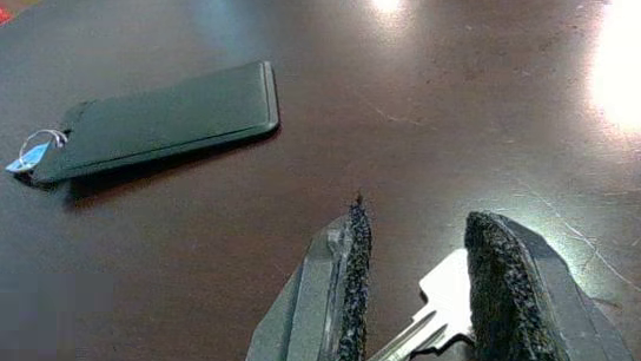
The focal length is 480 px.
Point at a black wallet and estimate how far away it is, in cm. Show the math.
Location: (158, 119)
Endpoints: (18, 155), (276, 94)
Apparent size = sqrt((276 - 18)^2 + (155 - 94)^2) = 265 px
True size ≈ 13.5 cm
Distance from the camera = focal length * true size / apparent size = 480 * 13.5 / 265 = 24.5 cm
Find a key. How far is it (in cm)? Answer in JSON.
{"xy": [433, 320], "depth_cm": 13.0}
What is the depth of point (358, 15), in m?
0.28
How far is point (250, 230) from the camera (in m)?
0.17
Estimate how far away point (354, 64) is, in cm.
24.0
